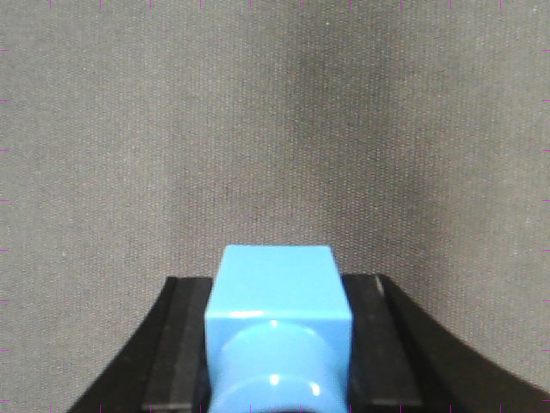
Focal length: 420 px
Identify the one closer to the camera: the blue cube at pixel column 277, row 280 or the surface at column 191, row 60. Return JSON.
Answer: {"result": "blue cube at pixel column 277, row 280"}
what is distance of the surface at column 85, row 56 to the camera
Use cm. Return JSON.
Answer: {"result_cm": 24.1}
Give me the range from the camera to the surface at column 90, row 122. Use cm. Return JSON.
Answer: {"result_cm": 24.2}
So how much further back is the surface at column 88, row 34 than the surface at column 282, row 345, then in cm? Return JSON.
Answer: {"result_cm": 16.2}
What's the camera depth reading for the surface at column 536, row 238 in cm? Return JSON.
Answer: {"result_cm": 21.5}
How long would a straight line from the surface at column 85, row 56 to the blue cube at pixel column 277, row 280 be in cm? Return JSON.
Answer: {"result_cm": 20.5}
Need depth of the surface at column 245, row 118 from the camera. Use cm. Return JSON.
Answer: {"result_cm": 23.2}
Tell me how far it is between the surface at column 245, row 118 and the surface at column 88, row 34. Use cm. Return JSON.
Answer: {"result_cm": 10.0}
